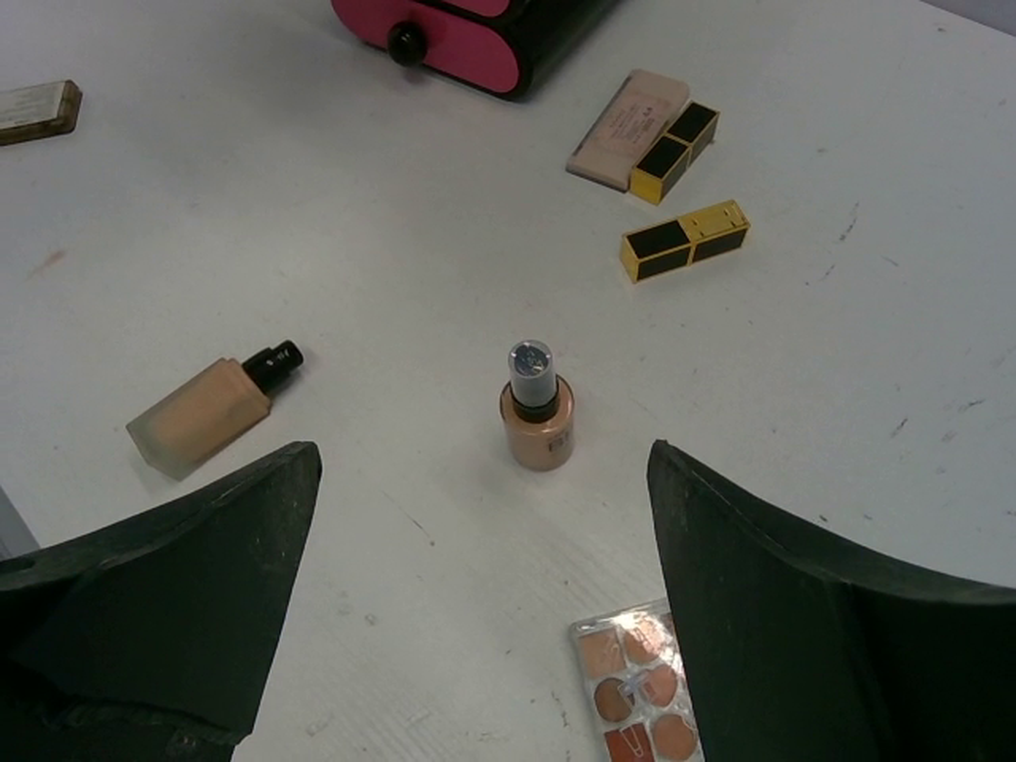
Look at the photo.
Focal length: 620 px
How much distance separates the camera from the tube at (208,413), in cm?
34.1 cm

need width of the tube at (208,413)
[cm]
4.1 cm

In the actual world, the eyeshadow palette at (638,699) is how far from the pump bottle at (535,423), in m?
0.136 m

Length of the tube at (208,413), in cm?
10.1 cm

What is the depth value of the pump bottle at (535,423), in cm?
29.4 cm

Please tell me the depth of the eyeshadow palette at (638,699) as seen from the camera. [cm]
28.5 cm

